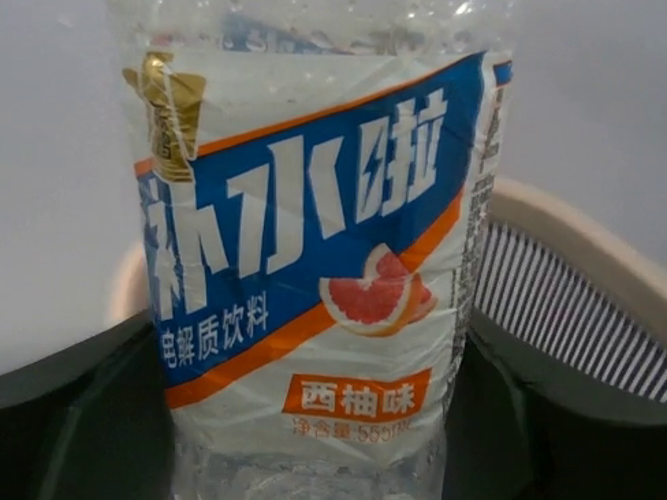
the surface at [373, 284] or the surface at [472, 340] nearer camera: The surface at [373, 284]
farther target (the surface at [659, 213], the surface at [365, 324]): The surface at [659, 213]
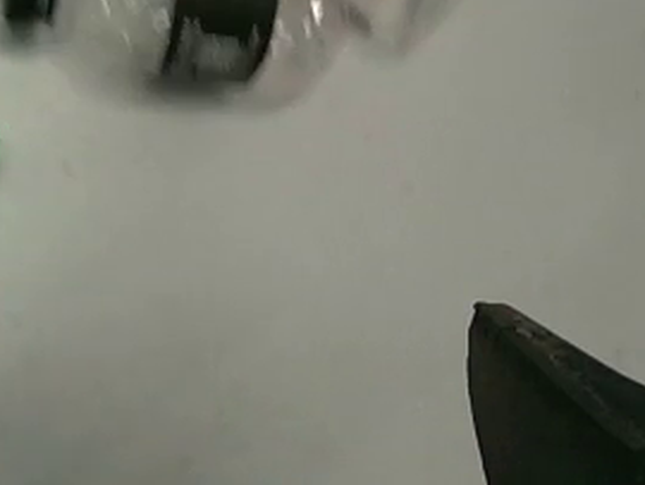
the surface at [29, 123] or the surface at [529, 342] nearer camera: The surface at [529, 342]
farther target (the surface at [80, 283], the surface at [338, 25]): The surface at [338, 25]
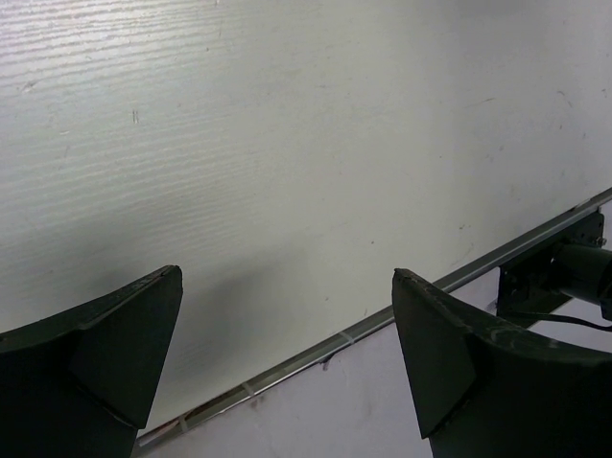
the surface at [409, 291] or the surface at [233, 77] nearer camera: The surface at [409, 291]
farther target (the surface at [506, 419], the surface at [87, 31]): The surface at [87, 31]
